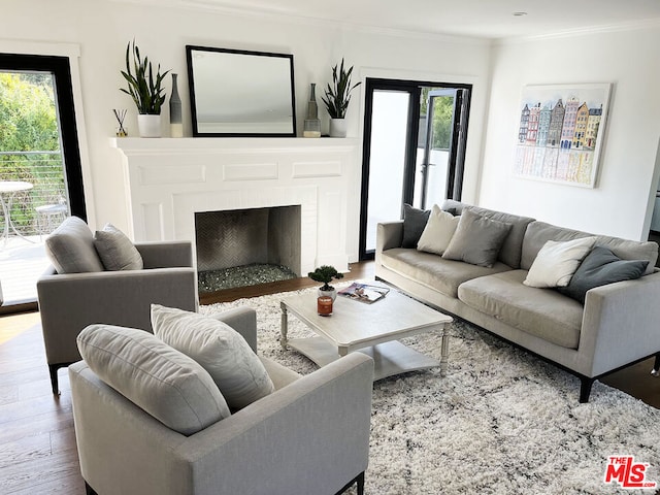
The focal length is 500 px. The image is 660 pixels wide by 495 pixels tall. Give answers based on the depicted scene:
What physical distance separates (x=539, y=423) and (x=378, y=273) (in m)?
2.07

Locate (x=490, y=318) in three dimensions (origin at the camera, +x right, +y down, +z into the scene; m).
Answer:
(1.07, 0.47, 3.31)

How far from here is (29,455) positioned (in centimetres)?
228

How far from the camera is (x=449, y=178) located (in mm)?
6008

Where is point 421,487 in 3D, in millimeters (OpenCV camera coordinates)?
(388, 1019, 2115)

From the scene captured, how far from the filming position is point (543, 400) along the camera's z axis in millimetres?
2803

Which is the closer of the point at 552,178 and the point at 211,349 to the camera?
the point at 211,349

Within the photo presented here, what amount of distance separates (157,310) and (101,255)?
4.04 ft

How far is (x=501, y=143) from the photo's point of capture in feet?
18.9

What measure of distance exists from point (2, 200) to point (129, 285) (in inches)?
72.8

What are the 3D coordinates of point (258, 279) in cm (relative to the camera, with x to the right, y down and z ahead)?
(-69, 31, 479)

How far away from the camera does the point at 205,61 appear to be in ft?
13.7

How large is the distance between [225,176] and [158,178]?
0.57 meters

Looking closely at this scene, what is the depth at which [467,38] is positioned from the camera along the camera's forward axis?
18.0 ft

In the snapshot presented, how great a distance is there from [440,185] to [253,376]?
4.86 m

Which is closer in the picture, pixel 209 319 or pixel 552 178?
pixel 209 319

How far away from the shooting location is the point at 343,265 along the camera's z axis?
5.13 m

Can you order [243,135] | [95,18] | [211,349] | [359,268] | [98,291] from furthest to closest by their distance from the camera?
1. [359,268]
2. [243,135]
3. [95,18]
4. [98,291]
5. [211,349]

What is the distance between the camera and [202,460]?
1328 mm

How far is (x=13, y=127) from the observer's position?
12.1 ft

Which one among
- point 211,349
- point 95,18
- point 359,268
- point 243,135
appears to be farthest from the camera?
point 359,268

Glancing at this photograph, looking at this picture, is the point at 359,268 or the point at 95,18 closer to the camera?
the point at 95,18

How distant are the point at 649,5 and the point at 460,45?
6.84 ft
